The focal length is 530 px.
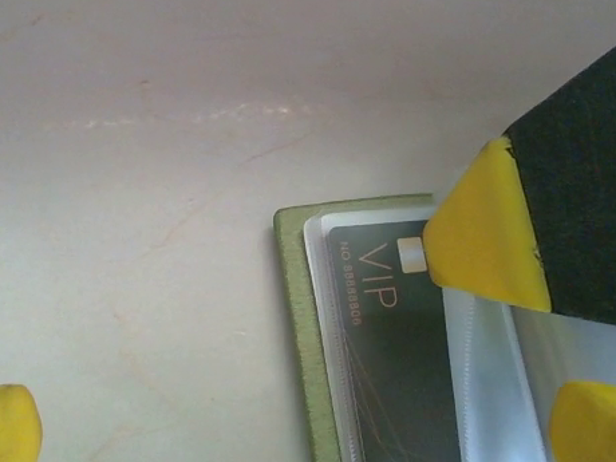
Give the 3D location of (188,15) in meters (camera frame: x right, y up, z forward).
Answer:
(-0.044, 0.079, 0.187)

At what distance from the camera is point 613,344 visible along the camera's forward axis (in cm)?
15.6

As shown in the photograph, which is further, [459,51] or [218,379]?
[459,51]

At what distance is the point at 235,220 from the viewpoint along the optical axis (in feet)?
0.563

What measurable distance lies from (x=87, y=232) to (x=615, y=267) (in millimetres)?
138

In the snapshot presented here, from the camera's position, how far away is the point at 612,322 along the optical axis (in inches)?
3.57

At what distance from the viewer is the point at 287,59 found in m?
0.192

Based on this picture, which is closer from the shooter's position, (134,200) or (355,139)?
(134,200)

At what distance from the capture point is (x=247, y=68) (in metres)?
0.187

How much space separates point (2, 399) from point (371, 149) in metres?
0.141

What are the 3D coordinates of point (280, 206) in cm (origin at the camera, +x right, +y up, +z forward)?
(-0.9, 0.8, 17.7)

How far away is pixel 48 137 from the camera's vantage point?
0.164 m

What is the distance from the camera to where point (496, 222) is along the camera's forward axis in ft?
0.347

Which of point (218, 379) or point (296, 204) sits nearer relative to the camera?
point (218, 379)

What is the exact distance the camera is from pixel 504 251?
10.4 cm

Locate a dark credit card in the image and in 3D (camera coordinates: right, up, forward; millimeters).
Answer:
(398,417), at (26, -55, 157)

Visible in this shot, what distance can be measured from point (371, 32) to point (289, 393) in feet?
0.449
